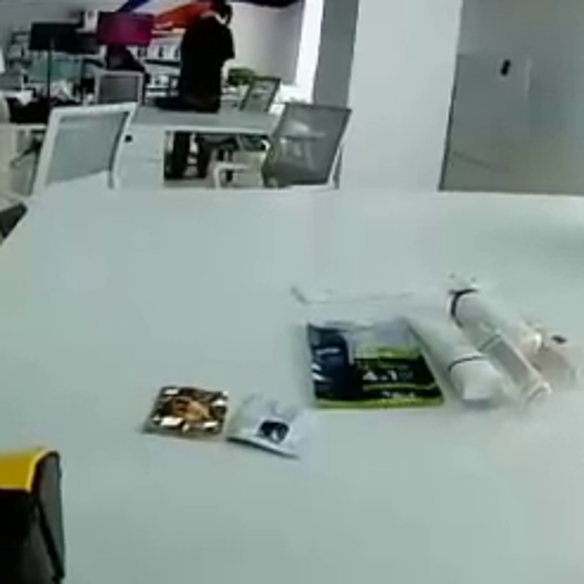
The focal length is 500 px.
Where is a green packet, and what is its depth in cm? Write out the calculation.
Position in the image: (371, 369)
Opposite edges: (312, 364), (428, 364)
Size in the image = 428 - 312 = 116 px
Actual size ≈ 11.8 cm
Distance = focal length * actual size / size in the image = 500 * 11.8 / 116 = 50.9 cm
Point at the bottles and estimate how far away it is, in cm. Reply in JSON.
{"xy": [490, 350], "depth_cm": 48.0}
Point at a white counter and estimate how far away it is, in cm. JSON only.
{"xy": [383, 578], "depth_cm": 24.5}
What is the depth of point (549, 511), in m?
0.30
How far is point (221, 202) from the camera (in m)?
1.02
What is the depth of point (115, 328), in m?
0.49
